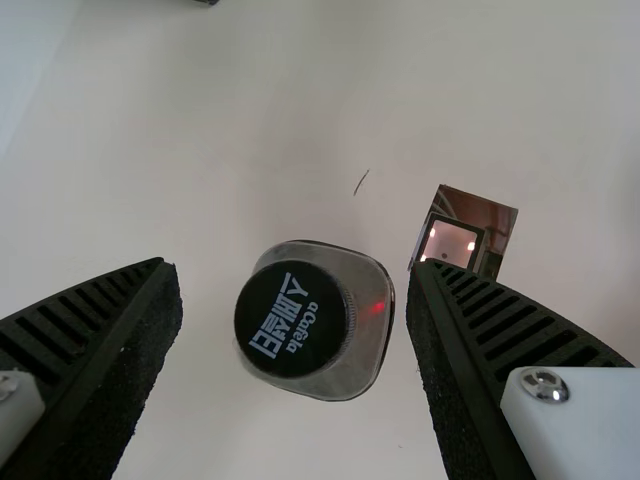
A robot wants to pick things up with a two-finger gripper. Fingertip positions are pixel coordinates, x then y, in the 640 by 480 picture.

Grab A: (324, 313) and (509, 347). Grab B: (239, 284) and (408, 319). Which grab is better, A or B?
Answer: B

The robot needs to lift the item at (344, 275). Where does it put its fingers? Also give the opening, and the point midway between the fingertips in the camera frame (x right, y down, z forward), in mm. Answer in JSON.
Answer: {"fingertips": [[298, 224], [348, 430]], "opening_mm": 81, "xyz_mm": [1, 35, 154]}

